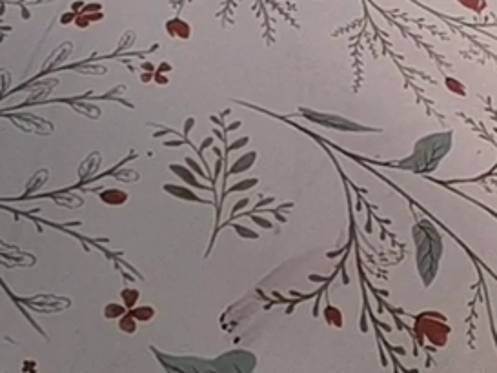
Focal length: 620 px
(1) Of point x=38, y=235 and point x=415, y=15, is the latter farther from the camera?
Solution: yes
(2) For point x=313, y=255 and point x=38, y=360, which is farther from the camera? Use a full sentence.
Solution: In this photo, of point x=313, y=255 and point x=38, y=360, the more distant one is point x=313, y=255.
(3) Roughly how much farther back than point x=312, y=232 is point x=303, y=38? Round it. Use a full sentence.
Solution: Measured from the camera, point x=303, y=38 sits behind point x=312, y=232 by 0.05 m.
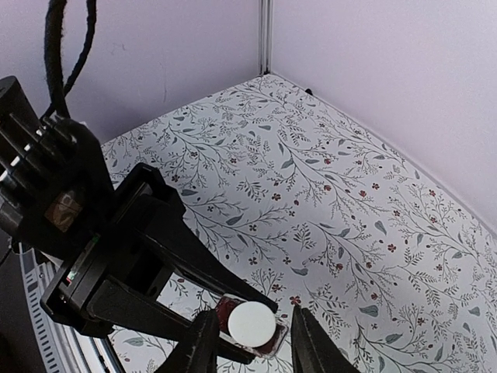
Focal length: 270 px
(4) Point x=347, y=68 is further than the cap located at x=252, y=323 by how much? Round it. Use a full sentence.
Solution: Taking the cap located at x=252, y=323 as the reference, point x=347, y=68 is farther away by 0.53 m.
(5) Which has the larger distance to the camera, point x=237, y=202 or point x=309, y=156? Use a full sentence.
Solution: Of point x=237, y=202 and point x=309, y=156, the more remote from the camera is point x=309, y=156.
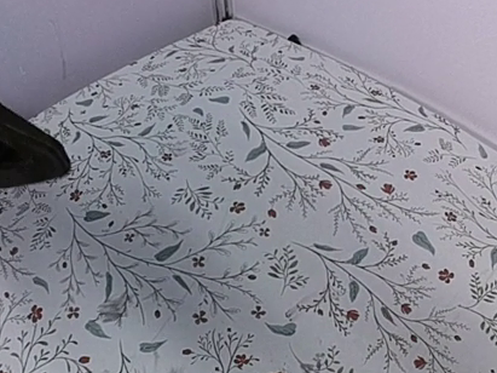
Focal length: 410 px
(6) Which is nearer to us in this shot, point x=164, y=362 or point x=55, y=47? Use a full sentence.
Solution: When point x=164, y=362 and point x=55, y=47 are compared by distance to the camera, the closer is point x=164, y=362.
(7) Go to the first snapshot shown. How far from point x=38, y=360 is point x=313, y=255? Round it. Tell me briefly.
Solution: The distance from point x=313, y=255 to point x=38, y=360 is 0.08 m.
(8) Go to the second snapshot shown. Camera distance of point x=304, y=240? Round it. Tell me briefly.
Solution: Point x=304, y=240 has a depth from the camera of 0.44 m.
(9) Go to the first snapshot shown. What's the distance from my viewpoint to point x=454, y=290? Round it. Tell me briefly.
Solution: The camera's distance to point x=454, y=290 comes out to 0.18 m.
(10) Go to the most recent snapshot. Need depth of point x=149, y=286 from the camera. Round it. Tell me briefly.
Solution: Point x=149, y=286 lies at roughly 0.39 m from the camera.
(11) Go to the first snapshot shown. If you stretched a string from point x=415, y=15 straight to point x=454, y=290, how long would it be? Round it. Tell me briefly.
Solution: The straight-line distance between point x=415, y=15 and point x=454, y=290 is 0.13 m.
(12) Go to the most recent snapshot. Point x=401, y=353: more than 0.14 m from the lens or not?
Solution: yes
